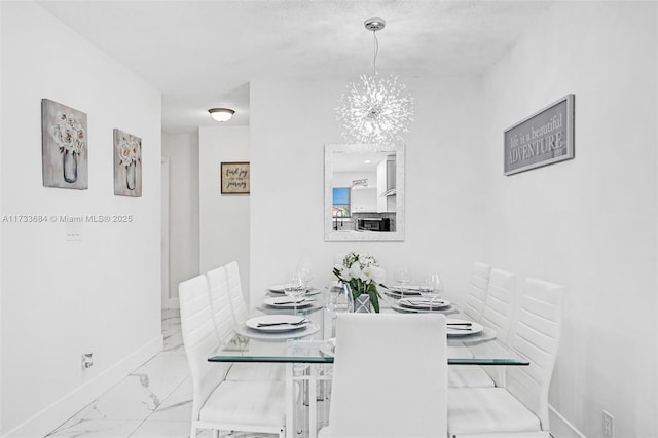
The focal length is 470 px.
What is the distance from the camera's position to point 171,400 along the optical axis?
325cm

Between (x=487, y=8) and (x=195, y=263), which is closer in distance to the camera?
(x=487, y=8)

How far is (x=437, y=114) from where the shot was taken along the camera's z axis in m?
4.14

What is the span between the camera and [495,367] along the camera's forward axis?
2.45m

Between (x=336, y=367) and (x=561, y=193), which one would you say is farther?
(x=561, y=193)

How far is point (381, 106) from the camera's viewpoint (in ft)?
10.0

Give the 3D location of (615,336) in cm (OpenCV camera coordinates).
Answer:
(131, 54, 217)

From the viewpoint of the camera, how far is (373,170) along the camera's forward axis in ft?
13.7

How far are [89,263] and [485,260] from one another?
3.08m

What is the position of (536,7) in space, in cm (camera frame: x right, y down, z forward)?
(121, -123, 277)

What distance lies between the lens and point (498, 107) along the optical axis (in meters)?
3.76

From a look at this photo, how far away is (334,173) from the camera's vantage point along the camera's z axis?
163 inches

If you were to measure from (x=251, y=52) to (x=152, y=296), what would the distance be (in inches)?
92.0

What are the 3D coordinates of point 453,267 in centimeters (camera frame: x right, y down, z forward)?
(108, 42, 412)

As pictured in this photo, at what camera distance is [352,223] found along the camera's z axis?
415 cm

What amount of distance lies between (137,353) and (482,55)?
366 cm

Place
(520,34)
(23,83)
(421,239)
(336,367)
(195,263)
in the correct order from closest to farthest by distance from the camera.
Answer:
(336,367), (23,83), (520,34), (421,239), (195,263)

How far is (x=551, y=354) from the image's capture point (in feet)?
6.17

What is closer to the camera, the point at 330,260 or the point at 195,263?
the point at 330,260

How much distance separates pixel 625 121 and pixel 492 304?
112 centimetres

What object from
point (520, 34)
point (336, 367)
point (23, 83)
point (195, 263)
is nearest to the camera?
point (336, 367)

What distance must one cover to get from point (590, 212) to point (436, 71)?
2037mm

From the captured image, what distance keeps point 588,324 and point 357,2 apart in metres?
2.12
